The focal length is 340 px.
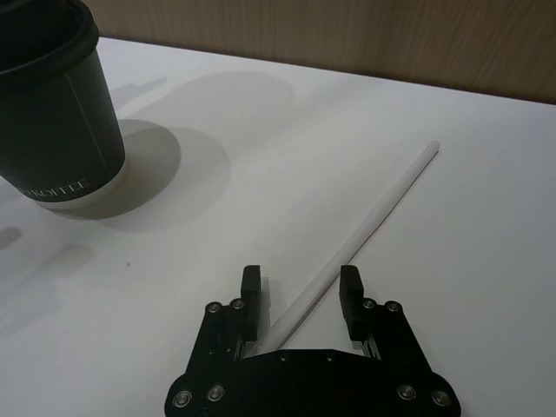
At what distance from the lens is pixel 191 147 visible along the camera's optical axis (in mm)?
249

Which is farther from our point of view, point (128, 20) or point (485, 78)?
point (128, 20)

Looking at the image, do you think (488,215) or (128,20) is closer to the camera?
(488,215)

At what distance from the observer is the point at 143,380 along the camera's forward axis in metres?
0.156

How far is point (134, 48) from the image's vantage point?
1.109 feet

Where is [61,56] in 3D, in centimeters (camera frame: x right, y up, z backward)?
(-9.3, 6.5, -14.4)

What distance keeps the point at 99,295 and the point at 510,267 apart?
9.06 inches

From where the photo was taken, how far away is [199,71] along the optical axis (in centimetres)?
31.2

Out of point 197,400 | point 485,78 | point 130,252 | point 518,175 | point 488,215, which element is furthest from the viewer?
point 485,78

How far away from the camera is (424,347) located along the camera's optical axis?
0.167 metres

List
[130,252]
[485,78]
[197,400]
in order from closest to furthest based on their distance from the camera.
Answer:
1. [197,400]
2. [130,252]
3. [485,78]

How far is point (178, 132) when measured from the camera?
259 mm

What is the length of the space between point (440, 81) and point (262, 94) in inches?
6.26

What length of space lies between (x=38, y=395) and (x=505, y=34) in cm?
37.3

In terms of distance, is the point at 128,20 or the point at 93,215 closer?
the point at 93,215

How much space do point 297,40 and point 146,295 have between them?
0.249 m

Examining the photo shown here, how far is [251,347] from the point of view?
0.554ft

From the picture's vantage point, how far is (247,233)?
8.09 inches

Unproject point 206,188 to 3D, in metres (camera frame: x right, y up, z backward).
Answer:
(-0.048, 0.013, -0.225)

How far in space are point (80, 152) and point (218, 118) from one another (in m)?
0.114

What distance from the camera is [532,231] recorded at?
0.213 meters

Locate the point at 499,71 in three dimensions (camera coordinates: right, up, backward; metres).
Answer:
(0.184, 0.115, -0.283)
